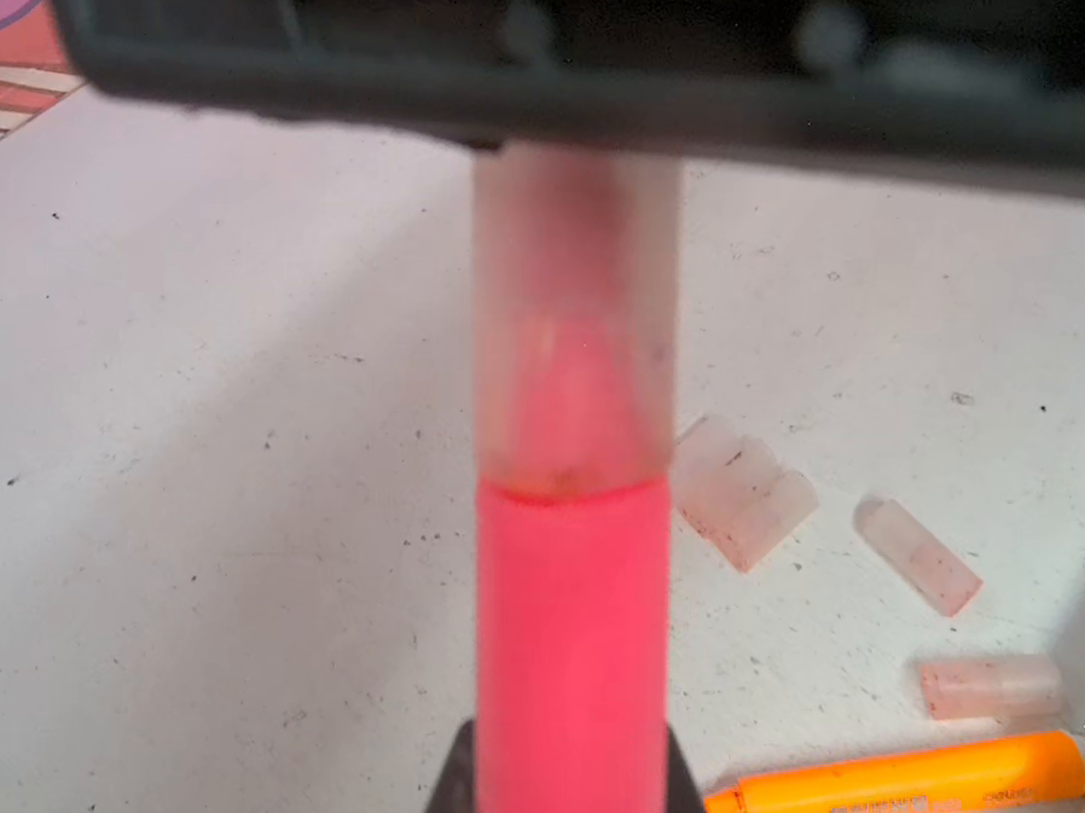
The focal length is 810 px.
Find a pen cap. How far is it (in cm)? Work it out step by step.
Position in the image: (972, 684)
Opposite edges: (923, 692), (1062, 684)
Size in the image = √((1062 - 923)² + (692 - 684)²) = 139 px
True size ≈ 3.8 cm
Depth = focal length · true size / size in the image = 810 · 3.8 / 139 = 22.1 cm
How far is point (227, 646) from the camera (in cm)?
28.3
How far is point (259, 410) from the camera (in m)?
0.343
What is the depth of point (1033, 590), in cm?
26.3
